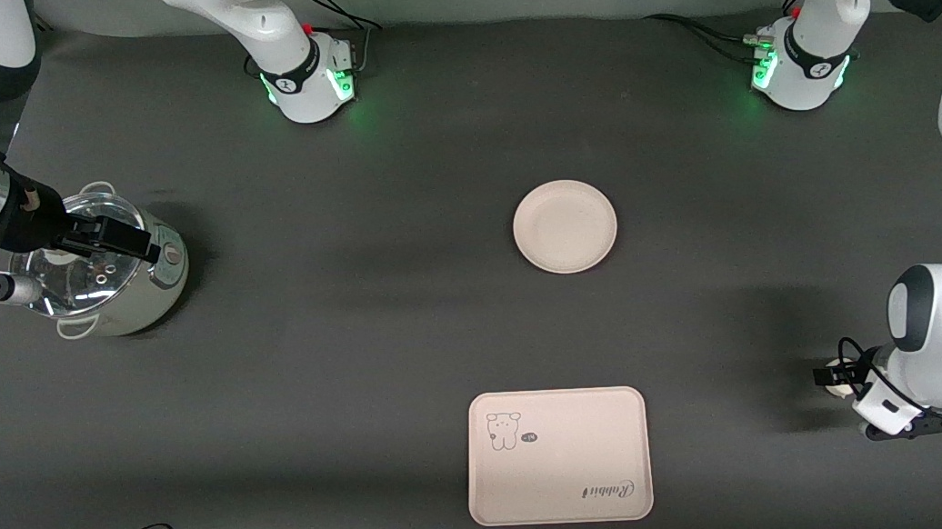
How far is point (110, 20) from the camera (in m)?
1.347
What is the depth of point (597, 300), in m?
1.105
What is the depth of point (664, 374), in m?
1.050
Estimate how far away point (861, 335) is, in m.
1.055
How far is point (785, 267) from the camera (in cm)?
110.6
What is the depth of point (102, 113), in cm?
130.9
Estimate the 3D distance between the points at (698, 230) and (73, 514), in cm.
121.7
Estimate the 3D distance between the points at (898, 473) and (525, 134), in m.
0.912
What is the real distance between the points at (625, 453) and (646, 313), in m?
0.254
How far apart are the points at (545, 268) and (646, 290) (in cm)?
19.4
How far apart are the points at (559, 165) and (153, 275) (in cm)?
77.4
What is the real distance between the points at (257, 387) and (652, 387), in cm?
70.9
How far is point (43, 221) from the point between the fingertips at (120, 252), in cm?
13.8
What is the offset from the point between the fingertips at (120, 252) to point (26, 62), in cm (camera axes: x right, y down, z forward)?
9.6, -13.5, -24.0
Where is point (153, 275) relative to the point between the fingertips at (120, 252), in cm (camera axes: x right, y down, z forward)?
-18.2, 2.1, 34.0
